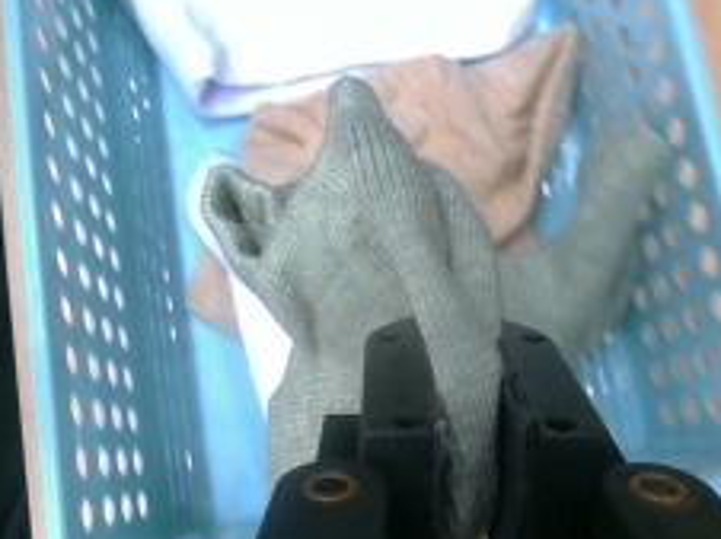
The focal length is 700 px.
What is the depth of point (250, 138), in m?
0.27
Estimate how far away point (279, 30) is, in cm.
28.2
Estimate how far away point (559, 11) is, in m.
0.29
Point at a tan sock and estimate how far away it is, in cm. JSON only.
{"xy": [492, 94], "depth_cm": 28.6}
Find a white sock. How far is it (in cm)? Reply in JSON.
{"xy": [317, 14], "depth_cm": 28.4}
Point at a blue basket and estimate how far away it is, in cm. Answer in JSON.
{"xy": [78, 361], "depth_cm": 20.7}
